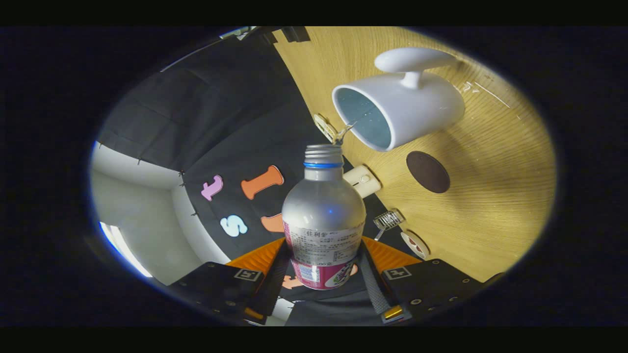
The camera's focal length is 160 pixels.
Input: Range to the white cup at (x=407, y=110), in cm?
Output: That's 6.3 cm.
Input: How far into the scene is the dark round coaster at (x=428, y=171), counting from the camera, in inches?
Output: 7.7 in from the camera.
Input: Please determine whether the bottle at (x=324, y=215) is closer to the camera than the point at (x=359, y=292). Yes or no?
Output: Yes
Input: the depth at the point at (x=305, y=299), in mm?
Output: Around 866 mm.
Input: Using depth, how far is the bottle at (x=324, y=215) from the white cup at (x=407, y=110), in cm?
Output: ~8.3 cm
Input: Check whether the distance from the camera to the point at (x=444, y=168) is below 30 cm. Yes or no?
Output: Yes
